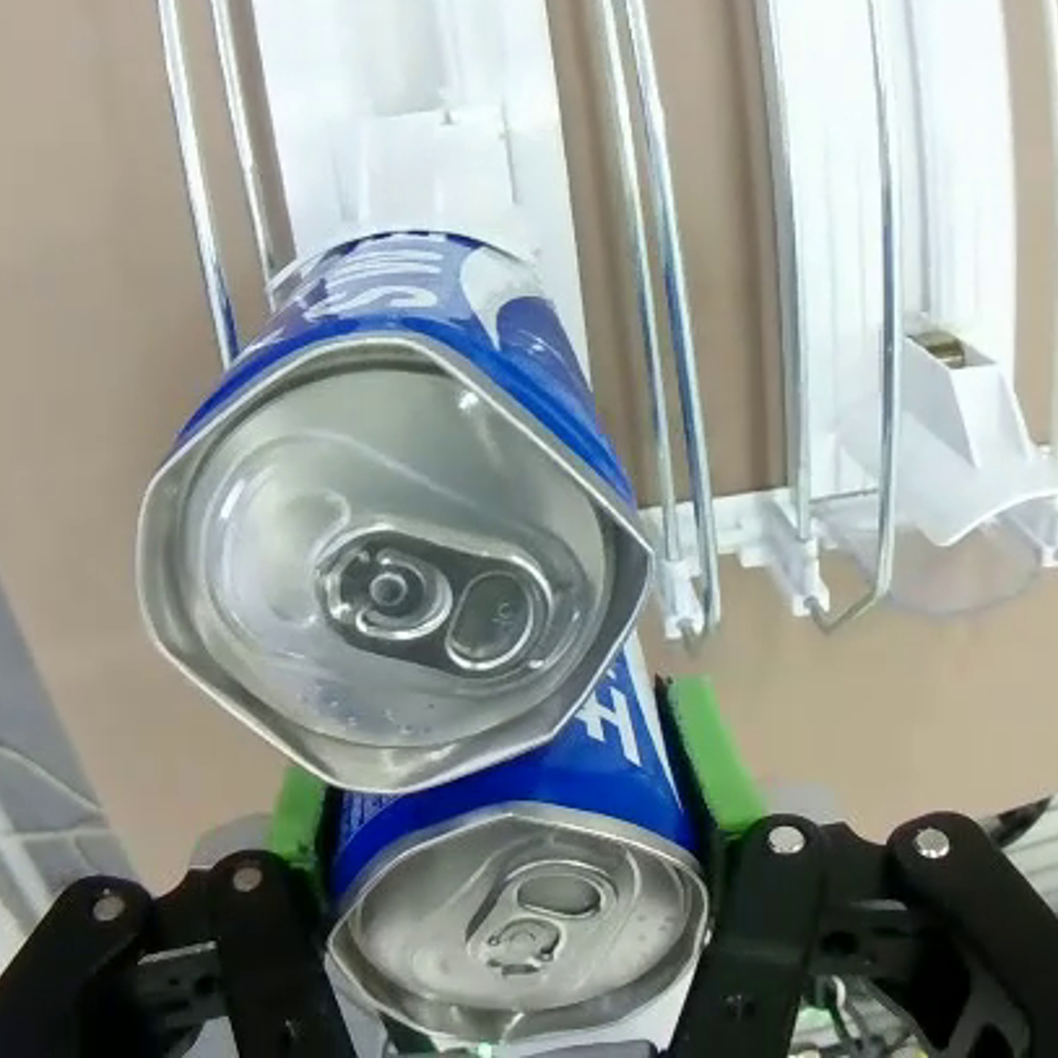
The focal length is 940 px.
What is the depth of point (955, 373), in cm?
18.8
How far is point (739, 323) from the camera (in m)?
0.23
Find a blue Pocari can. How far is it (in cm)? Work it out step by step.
Location: (393, 552)
Opposite edges: (224, 380), (613, 655)
Size in the image = √((613 - 224)² + (655 - 380)²) = 476 px
True size ≈ 4.9 cm
Depth = focal length × true size / size in the image = 940 × 4.9 / 476 = 9.7 cm
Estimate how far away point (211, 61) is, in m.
0.20
